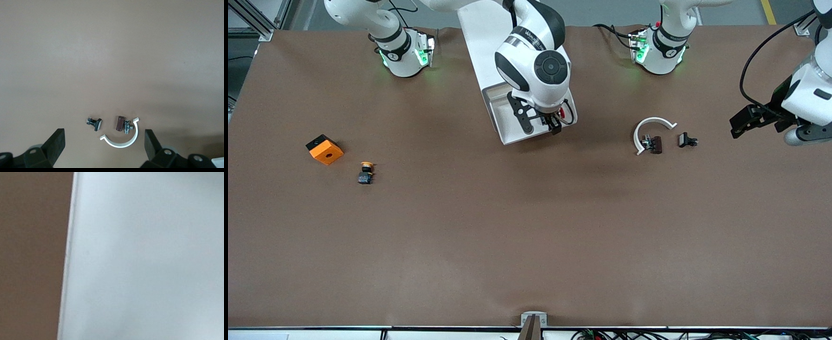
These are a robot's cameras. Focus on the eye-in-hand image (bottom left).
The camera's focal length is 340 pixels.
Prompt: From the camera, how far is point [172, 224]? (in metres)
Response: 0.191 m

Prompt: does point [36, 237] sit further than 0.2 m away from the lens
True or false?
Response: True

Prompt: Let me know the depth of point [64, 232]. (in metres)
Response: 0.316 m

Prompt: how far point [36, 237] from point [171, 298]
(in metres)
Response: 0.162 m

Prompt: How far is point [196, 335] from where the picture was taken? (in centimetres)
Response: 19.8 cm

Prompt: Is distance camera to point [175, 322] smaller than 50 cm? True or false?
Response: True

